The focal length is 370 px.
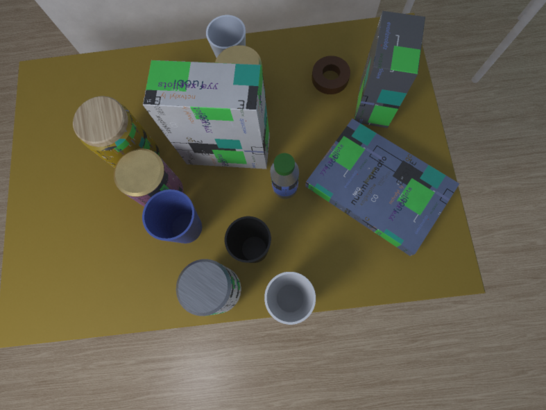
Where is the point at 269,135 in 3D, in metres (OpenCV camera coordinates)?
(-0.006, -0.123, 0.652)

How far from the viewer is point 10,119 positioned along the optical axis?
1.57 m

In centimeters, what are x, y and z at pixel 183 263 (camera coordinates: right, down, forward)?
(-14.7, 9.6, 60.4)

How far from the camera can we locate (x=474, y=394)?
1.23 metres

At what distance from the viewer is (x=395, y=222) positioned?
581mm

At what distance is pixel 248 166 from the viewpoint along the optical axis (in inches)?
25.01

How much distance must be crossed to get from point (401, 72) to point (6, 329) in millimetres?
716

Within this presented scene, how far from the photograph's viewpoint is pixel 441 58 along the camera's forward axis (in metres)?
1.55

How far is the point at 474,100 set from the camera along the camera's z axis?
1.50 m

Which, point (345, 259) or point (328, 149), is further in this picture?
point (328, 149)

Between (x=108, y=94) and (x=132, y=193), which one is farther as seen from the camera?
(x=108, y=94)

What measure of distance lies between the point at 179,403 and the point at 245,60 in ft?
3.83

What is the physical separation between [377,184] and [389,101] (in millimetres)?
130

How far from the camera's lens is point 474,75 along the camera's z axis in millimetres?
1496

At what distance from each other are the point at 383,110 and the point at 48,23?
1.77m

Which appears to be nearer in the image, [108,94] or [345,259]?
[345,259]

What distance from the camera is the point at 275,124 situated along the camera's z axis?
661 mm
